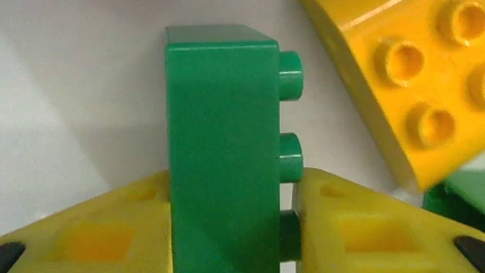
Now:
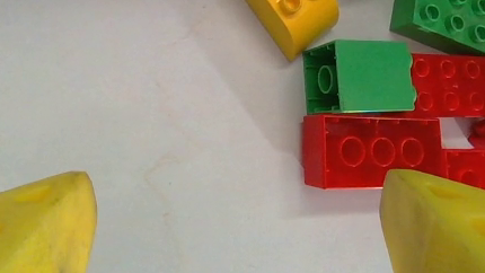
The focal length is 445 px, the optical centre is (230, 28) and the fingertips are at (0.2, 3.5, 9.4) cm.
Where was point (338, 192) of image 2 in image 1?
out of view
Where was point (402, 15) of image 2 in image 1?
out of view
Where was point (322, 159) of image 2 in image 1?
out of view
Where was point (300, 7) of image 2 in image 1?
[450, 135]
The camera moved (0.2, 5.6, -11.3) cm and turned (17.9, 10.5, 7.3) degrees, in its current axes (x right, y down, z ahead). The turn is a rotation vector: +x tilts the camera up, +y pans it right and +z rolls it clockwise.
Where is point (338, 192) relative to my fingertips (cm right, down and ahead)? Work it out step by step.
Match in image 1: out of view, so can't triangulate
Depth ≈ 21.3 cm
Right of the camera = (x − centre x) × depth ÷ focal length = (338 − 230) × 21.3 ÷ 445 = 5.2 cm
Down from the camera = (y − centre y) × depth ÷ focal length = (192 − 28) × 21.3 ÷ 445 = 7.8 cm
From the fingertips = (right, down, depth) − fingertips = (5.2, 7.8, 21.3) − (0.2, 3.5, 9.4) = (5.0, 4.3, 11.9) cm
Between the fingers? no
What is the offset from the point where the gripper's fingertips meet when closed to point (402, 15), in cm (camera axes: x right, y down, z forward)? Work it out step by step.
Match in image 1: out of view, so can't triangulate
Depth ≈ 23.6 cm
Right of the camera = (x − centre x) × depth ÷ focal length = (402 − 230) × 23.6 ÷ 445 = 9.1 cm
Down from the camera = (y − centre y) × depth ÷ focal length = (15 − 28) × 23.6 ÷ 445 = -0.7 cm
From the fingertips = (right, down, depth) − fingertips = (9.1, -0.7, 23.6) − (0.2, 3.5, 9.4) = (8.9, -4.2, 14.2) cm
Between the fingers? no
